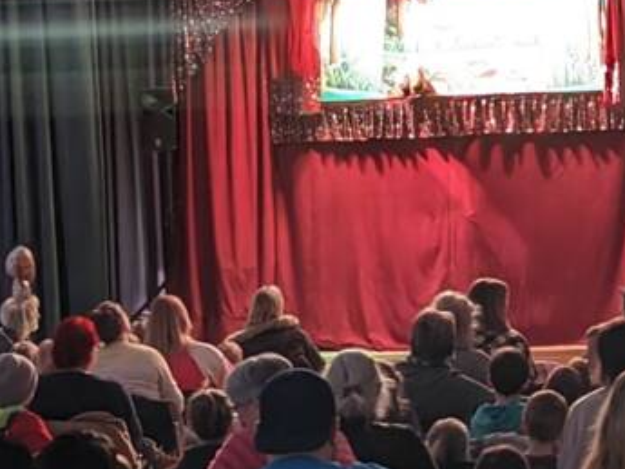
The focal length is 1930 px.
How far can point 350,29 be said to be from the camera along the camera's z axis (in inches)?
513

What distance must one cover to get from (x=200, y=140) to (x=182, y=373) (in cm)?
539

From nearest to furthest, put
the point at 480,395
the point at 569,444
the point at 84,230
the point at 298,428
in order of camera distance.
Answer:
the point at 298,428
the point at 569,444
the point at 480,395
the point at 84,230

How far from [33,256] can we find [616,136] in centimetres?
398

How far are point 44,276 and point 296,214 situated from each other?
2.22m

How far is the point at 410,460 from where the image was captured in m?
5.29

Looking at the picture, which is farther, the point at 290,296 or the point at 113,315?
the point at 290,296

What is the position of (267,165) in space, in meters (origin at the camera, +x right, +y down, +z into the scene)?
(-0.31, -0.48, 13.37)

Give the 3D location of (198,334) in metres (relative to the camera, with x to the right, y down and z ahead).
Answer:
(-0.78, 0.68, 13.34)

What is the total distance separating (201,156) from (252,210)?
0.51 meters

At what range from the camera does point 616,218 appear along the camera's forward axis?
12940 millimetres

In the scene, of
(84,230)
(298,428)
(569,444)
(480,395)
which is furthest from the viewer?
(84,230)

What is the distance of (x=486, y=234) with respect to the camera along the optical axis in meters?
13.1

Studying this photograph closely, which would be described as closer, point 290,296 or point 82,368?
point 82,368

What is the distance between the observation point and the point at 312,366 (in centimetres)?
712

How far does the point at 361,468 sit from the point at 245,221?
30.6 feet

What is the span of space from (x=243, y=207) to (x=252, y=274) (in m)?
0.47

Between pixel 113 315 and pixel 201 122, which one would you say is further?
pixel 201 122

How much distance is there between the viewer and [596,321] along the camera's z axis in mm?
13082

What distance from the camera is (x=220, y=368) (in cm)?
808

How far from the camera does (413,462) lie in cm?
528

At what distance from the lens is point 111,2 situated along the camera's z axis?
1308 centimetres

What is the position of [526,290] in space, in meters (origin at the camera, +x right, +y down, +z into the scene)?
(1.46, 0.38, 13.14)
